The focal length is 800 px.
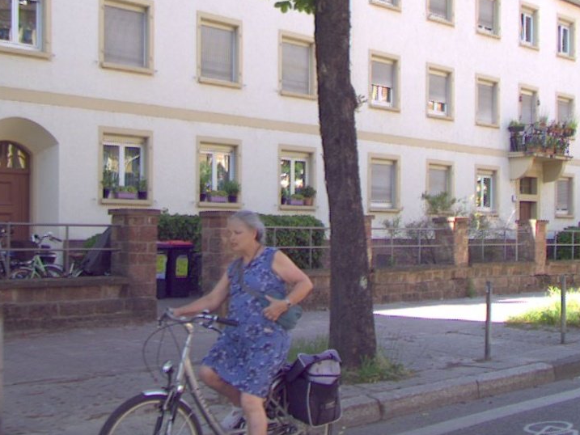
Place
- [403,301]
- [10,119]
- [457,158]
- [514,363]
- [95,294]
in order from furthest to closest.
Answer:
1. [457,158]
2. [10,119]
3. [403,301]
4. [95,294]
5. [514,363]

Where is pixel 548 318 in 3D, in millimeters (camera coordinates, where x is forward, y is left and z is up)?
(12275, -3821, -1443)

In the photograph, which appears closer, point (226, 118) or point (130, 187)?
point (130, 187)

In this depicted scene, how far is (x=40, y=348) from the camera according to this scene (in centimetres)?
882

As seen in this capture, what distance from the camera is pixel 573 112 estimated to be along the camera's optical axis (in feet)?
106

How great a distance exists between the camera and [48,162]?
56.1 ft

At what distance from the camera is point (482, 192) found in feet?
92.7

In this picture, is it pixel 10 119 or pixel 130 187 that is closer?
pixel 10 119

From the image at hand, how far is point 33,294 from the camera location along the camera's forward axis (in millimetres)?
10226

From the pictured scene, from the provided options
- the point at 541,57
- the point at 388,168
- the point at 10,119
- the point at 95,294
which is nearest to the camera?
the point at 95,294

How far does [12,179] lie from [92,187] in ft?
5.67

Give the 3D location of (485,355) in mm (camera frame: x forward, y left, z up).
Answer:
(9427, -2229, -1524)

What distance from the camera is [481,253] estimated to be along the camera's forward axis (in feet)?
60.3

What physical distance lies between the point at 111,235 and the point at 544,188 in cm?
2256

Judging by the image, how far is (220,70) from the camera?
66.5 feet

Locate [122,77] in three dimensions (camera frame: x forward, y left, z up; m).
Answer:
(18.09, 3.84, 3.08)

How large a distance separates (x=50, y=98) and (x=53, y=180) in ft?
5.56

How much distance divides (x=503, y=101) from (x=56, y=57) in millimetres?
17120

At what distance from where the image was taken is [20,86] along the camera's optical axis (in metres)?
16.4

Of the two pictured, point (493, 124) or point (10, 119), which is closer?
point (10, 119)

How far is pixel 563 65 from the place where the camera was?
31.5 meters

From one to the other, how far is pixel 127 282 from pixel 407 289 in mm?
6203

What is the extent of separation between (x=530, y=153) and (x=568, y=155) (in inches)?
92.1
